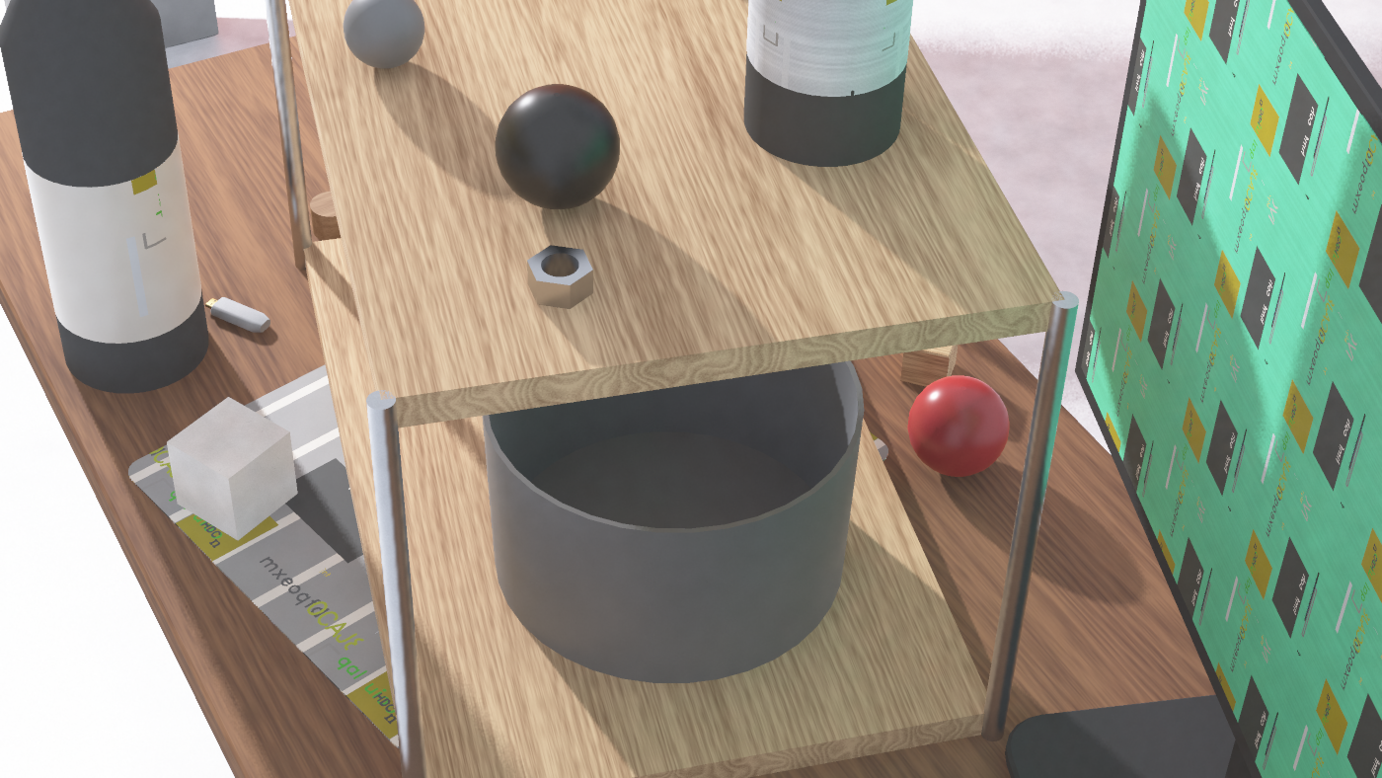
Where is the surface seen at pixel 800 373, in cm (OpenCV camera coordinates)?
(6.1, -0.9, 128.3)

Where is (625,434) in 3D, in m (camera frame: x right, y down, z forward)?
(-0.038, 0.027, 1.349)

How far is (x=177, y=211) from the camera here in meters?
1.343

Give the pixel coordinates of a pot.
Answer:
(677,480)

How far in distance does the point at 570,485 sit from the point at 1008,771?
0.299 meters

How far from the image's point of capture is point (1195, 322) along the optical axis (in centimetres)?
109.1

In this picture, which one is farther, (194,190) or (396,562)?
(194,190)

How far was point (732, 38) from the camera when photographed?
1.170m

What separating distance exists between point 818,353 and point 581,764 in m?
0.287

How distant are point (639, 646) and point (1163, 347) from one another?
0.307 m

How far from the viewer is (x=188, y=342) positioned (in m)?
1.399

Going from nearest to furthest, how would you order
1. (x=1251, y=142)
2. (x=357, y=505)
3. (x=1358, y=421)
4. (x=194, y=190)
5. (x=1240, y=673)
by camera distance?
(x=1358, y=421) → (x=1251, y=142) → (x=1240, y=673) → (x=357, y=505) → (x=194, y=190)

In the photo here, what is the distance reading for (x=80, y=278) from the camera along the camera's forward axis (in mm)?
1341

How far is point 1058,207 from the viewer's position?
8.633 feet

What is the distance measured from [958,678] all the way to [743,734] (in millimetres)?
121

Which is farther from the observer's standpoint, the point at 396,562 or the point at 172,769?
the point at 172,769

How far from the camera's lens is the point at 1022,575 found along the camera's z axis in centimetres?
112.7

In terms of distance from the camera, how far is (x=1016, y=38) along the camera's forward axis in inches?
113.85
